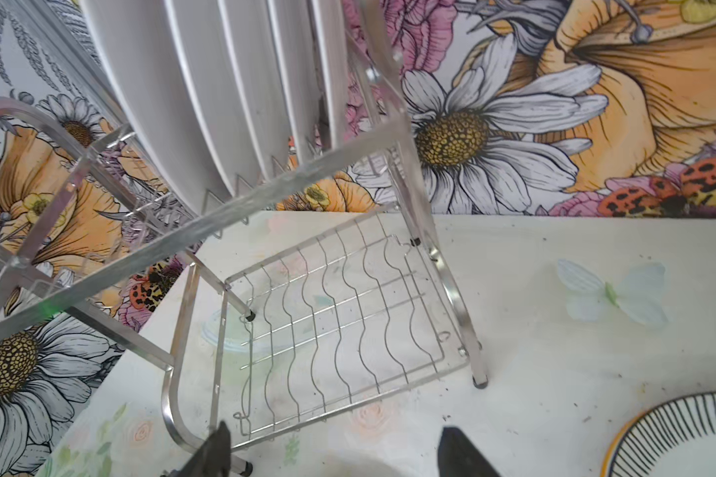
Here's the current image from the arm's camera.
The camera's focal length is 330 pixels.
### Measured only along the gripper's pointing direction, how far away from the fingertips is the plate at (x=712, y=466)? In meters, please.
approximately 0.100 meters

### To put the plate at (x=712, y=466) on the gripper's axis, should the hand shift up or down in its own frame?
down

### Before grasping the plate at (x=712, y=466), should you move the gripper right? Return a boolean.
true

